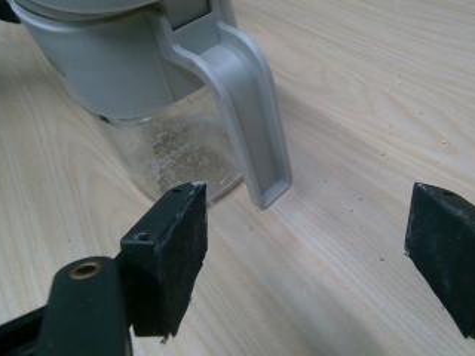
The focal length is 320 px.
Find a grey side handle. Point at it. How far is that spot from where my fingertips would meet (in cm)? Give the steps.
Where the fingertips would meet: pixel (301, 196), depth: about 11.2 cm
Grey side handle: pixel (205, 46), depth: about 11.1 cm
Forward = object depth - fingertip depth = 11.1 - 11.2 = -0.1 cm
Right of the fingertips: about -3.3 cm
Down from the fingertips: about -5.2 cm
Total distance = sqrt(forward^2 + right^2 + down^2) = sqrt((-0.1)^2 + (-3.3)^2 + (-5.2)^2) = 6.2 cm
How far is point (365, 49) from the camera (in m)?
0.269
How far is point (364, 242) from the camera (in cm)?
15.6
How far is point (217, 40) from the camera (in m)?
0.113
